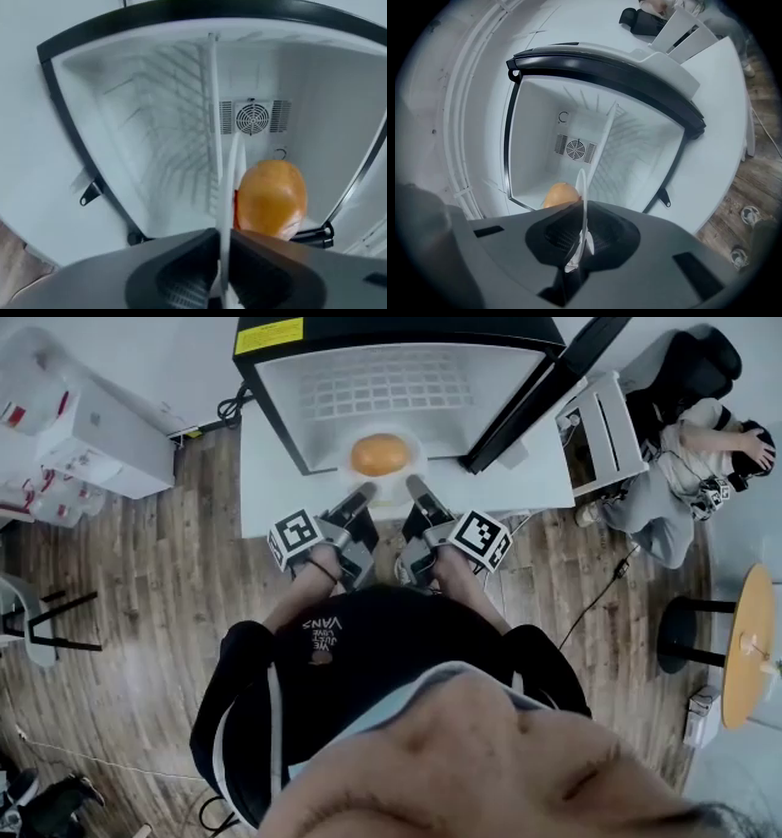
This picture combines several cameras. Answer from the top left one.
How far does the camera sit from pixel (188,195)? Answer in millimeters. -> About 424 mm.
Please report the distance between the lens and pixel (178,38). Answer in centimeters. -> Roughly 14.8 cm from the viewpoint.
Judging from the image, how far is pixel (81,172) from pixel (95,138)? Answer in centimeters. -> My estimate is 6.9 cm.
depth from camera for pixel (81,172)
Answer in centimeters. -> The camera is 23.7 cm from pixel (81,172).
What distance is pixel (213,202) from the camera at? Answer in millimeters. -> The depth is 393 mm.
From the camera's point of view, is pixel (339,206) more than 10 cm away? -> Yes.
